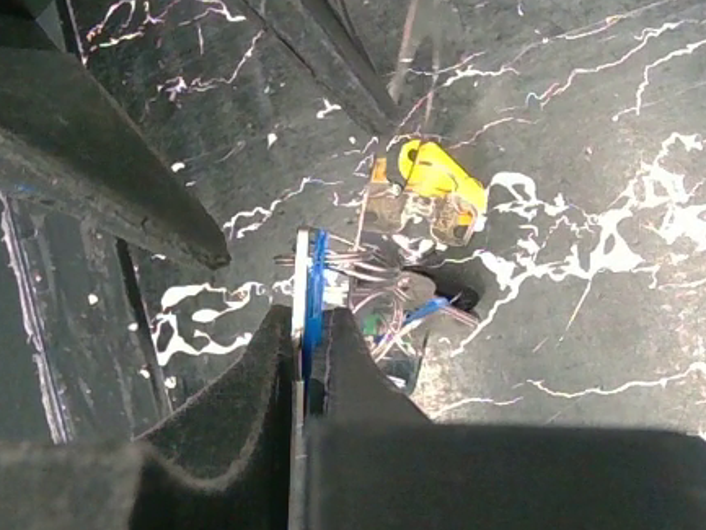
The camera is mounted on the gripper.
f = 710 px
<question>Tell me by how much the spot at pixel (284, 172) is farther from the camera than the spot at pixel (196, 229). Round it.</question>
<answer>20 centimetres.</answer>
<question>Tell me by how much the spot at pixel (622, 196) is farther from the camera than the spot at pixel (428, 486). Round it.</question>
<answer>28 centimetres.</answer>
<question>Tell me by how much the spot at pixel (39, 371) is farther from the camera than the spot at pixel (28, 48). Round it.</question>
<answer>25 centimetres.</answer>
